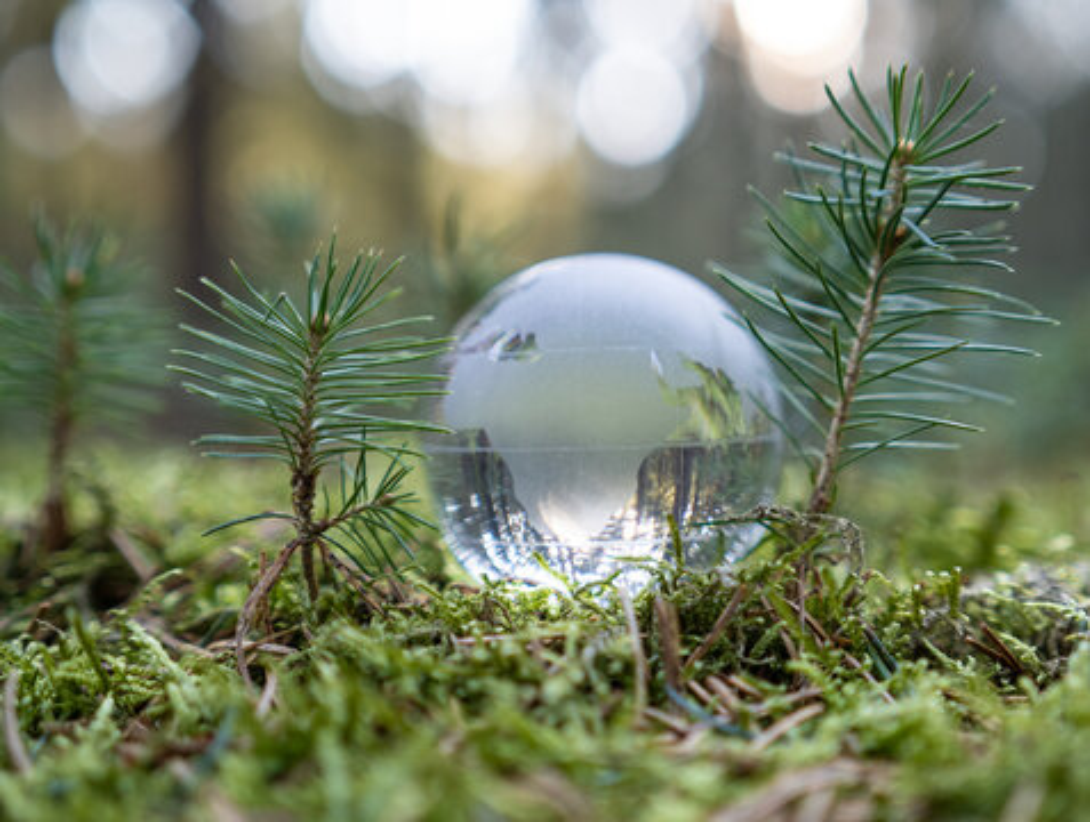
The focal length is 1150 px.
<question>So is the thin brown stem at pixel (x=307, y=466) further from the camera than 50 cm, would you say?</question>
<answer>No</answer>
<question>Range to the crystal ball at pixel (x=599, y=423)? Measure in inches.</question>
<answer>Maybe 10.2 in.</answer>
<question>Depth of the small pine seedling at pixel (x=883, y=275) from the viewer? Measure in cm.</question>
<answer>About 25.9 cm.</answer>
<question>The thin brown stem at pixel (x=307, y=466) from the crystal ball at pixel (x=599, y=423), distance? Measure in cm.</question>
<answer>They're about 6.5 cm apart.</answer>
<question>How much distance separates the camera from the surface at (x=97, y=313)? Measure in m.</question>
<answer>It's roughly 0.341 m from the lens.</answer>
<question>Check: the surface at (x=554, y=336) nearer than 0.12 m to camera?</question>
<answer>No</answer>
